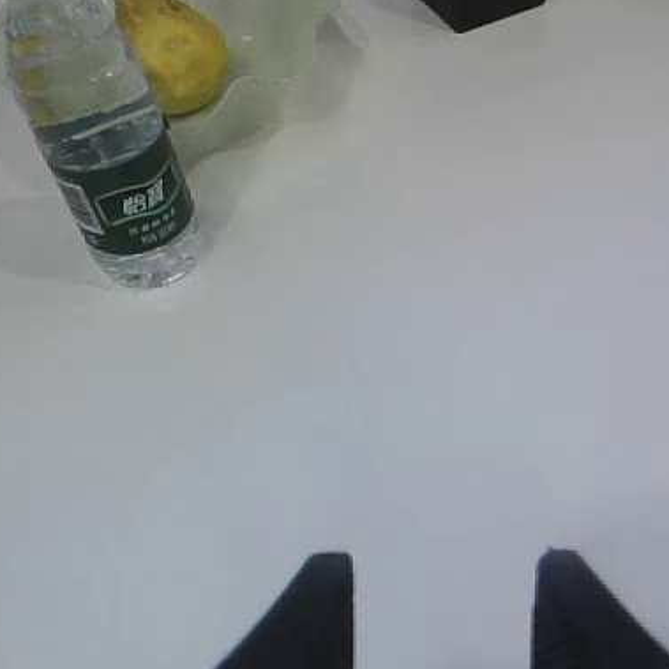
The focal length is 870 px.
<question>Relative to the claw's center line in the wrist camera, how far up or down is the bottle located at (82, 89)?
A. 57 mm up
B. 57 mm down</question>
<answer>A</answer>
<question>Find the left/right offset of the bottle located at (82, 89) relative to the tips of the gripper.
A. 154 mm to the left
B. 154 mm to the right</question>
<answer>A</answer>
<question>Would a 100 mm advance of the TCP along its approach vector fall short of the bottle located at (82, 89)?
A. No
B. Yes</question>
<answer>B</answer>
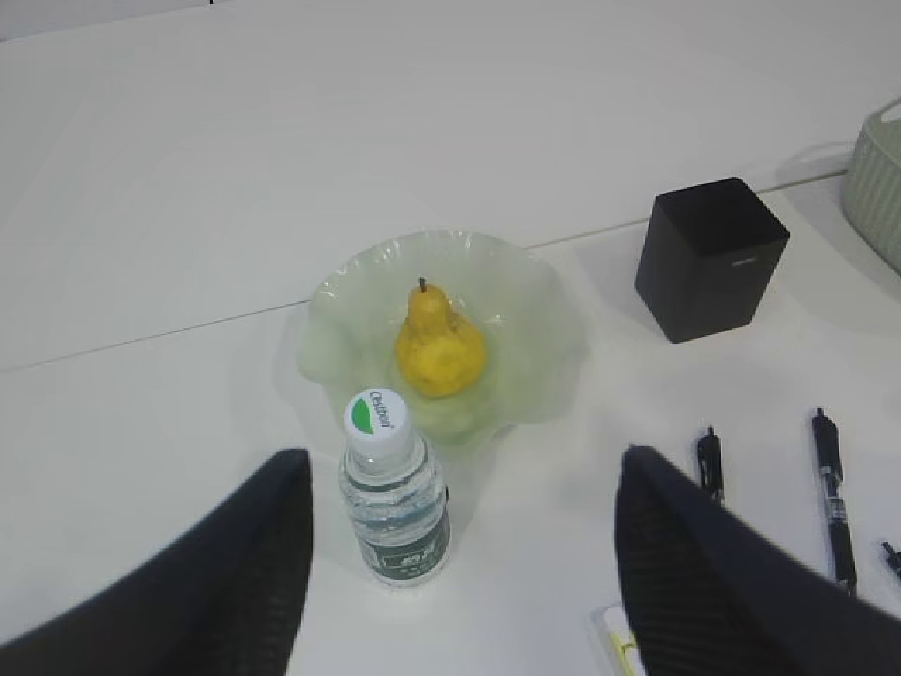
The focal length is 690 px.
<question>Find the left/right offset of the bottle located at (389, 478) relative to the tips of the gripper.
A. 35 mm to the left
B. 35 mm to the right</question>
<answer>A</answer>
<question>Would a 200 mm advance of the TCP along its approach vector fall short of the yellow pear located at (439, 348)?
A. No
B. Yes</question>
<answer>B</answer>
